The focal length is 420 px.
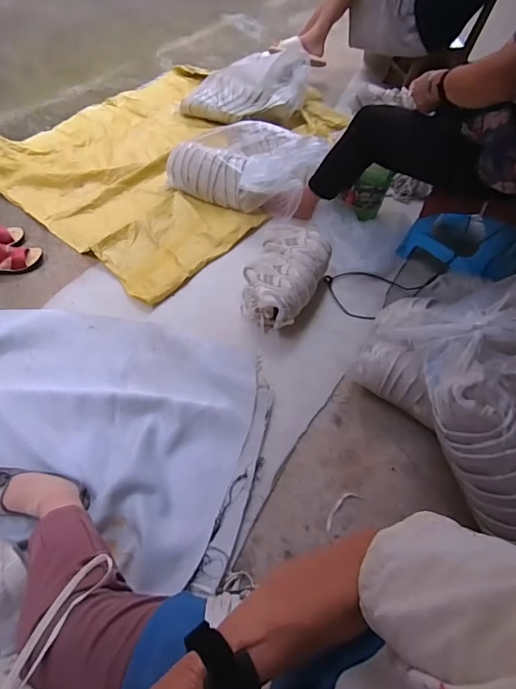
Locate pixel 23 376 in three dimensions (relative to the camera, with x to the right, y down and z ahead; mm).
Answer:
(-583, 77, 1020)

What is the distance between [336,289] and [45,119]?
59.95 inches

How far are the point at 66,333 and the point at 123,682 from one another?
2.777ft

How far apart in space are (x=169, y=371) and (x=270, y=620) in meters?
0.800

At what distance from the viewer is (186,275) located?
4.051 feet

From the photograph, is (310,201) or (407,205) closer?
(310,201)

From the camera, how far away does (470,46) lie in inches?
83.89

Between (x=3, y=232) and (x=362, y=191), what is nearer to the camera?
(x=3, y=232)

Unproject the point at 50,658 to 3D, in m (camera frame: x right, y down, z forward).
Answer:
(-0.212, 0.318, 0.433)

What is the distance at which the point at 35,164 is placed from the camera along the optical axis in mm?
1516

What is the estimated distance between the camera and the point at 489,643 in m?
0.226

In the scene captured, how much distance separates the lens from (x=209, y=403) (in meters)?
1.010

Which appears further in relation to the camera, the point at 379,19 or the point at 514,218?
the point at 379,19

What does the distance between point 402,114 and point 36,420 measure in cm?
121.1

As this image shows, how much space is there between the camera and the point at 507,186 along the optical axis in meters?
1.057

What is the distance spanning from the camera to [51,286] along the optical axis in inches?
46.65

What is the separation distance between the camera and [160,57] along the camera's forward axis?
2283 millimetres

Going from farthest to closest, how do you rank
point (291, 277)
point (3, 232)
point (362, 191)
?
point (362, 191) > point (3, 232) > point (291, 277)

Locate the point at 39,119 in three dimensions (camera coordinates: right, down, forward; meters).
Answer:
(-0.967, -0.995, 1.776)

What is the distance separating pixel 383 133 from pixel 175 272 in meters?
0.727

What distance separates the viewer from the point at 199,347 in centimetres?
112.1

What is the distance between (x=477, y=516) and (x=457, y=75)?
929 mm

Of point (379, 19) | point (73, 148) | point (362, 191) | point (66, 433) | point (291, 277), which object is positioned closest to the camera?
point (66, 433)
